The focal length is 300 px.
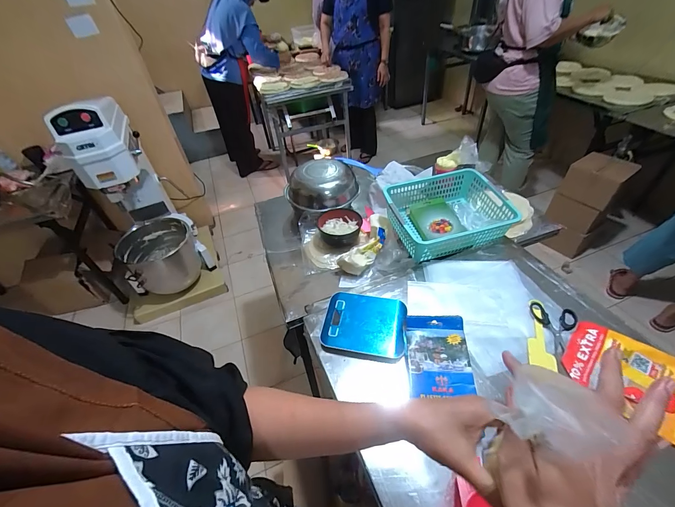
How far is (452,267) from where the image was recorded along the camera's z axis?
2.513ft

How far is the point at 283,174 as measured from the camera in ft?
9.299

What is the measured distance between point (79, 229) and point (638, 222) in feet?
12.032

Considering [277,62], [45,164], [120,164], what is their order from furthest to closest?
[277,62], [45,164], [120,164]

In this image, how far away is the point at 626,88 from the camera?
1.785m

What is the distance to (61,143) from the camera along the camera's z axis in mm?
1201

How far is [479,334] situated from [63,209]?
1713mm

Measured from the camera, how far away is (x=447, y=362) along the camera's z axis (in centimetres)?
57.6

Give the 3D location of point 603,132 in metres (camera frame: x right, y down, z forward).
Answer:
(1.512, -0.689, 1.728)

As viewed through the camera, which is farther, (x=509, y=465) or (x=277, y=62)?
(x=277, y=62)

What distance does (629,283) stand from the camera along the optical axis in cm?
149.8

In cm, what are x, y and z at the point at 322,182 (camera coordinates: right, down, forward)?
(-4.9, -23.6, 101.2)

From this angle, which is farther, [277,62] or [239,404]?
[277,62]

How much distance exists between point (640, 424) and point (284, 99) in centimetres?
228.7

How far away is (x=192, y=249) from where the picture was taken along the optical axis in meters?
1.701

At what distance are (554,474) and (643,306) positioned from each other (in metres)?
1.933

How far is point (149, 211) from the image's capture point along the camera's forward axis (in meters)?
1.741

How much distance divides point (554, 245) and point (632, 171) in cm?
48.8

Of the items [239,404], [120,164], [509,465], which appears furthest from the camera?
[120,164]

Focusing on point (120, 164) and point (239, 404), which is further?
point (120, 164)

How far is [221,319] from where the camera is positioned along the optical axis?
5.765ft

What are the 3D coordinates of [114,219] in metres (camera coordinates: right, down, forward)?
(-1.407, -0.212, 1.917)

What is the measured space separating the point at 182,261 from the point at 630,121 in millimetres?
2483
